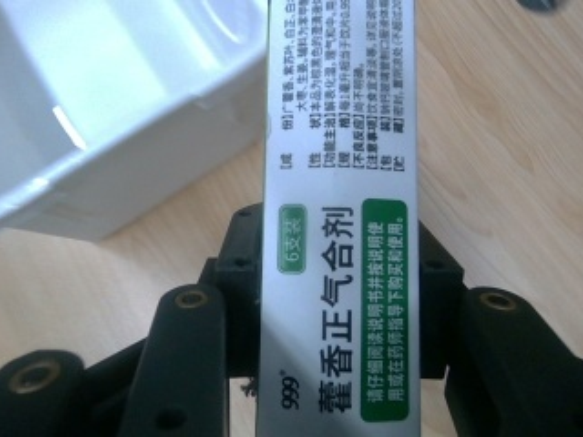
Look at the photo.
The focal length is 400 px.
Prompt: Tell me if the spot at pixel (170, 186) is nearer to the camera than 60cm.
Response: Yep.

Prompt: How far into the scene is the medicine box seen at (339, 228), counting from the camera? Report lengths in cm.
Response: 7.3

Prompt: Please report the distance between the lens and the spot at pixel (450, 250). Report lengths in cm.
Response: 29.4

